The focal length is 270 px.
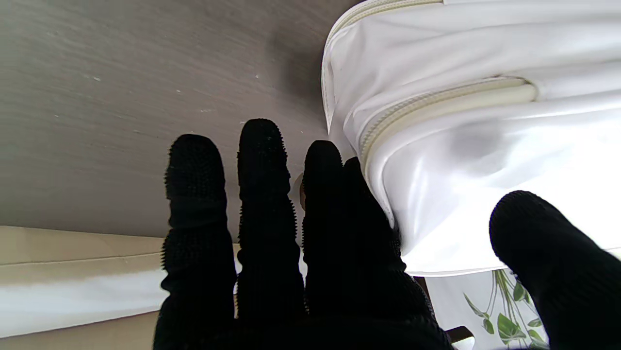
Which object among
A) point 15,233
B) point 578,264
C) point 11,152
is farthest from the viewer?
point 15,233

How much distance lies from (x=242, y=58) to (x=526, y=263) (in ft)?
0.522

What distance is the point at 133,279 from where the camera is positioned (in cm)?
33.4

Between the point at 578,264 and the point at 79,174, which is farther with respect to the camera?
the point at 79,174

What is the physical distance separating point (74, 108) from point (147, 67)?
2.56 inches

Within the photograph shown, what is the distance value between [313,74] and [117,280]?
1.143 feet

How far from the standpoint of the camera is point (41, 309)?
280 mm

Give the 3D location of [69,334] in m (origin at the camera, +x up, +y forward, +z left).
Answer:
(-0.189, 0.303, 0.288)

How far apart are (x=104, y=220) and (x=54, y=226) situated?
56 mm

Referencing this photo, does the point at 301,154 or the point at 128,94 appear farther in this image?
the point at 301,154

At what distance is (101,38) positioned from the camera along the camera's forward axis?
5.27 inches

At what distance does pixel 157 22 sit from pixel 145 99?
0.188ft

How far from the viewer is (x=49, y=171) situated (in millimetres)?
219

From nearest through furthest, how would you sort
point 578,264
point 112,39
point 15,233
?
point 578,264
point 112,39
point 15,233

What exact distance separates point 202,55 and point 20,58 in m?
0.093

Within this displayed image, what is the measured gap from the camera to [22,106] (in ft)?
0.537

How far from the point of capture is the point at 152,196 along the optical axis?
26.9cm

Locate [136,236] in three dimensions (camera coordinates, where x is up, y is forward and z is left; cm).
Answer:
(-8.4, 34.6, 23.7)

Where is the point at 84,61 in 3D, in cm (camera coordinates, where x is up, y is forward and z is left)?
(6.1, 14.4, 12.8)

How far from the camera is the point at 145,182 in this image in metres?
0.248

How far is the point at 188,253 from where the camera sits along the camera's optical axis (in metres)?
0.083

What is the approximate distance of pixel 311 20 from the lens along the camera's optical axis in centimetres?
14.0

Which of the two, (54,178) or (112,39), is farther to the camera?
(54,178)
